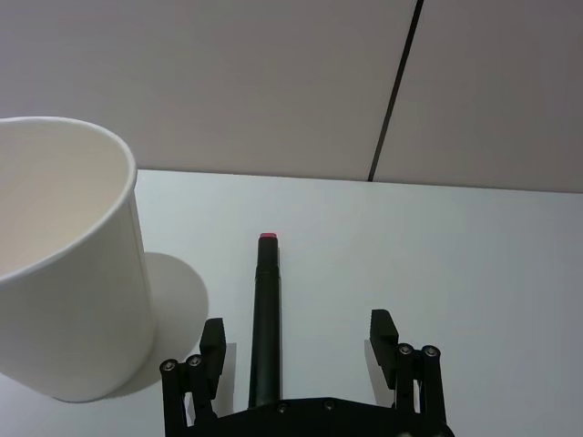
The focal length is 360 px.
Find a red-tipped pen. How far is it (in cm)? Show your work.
Location: (265, 329)
Opposite edges: (253, 320), (281, 321)
Size in pixels = √((281 - 253)² + (321 - 320)²) = 28 px
Actual size ≈ 1.6 cm
Depth = focal length × actual size / size in pixels = 360 × 1.6 / 28 = 20.6 cm
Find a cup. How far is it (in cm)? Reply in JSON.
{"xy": [64, 274], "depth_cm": 11.2}
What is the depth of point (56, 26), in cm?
23.4
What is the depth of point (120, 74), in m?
0.26
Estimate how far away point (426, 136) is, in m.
0.29
